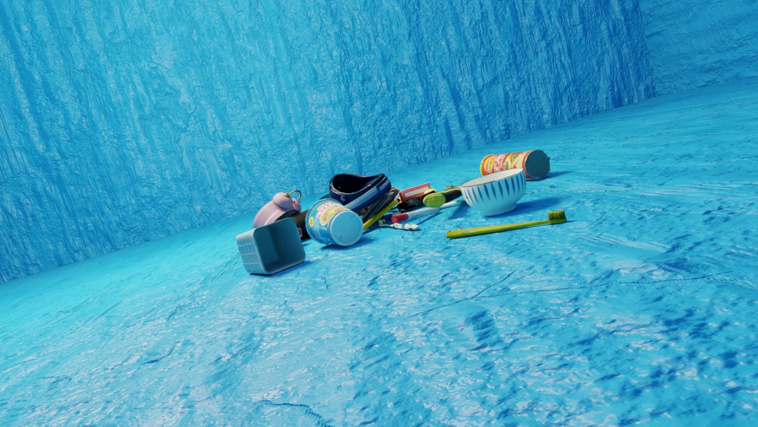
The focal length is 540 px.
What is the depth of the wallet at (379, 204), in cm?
131.3
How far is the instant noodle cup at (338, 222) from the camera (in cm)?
110.5
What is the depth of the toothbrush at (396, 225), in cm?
111.1
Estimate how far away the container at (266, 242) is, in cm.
104.9
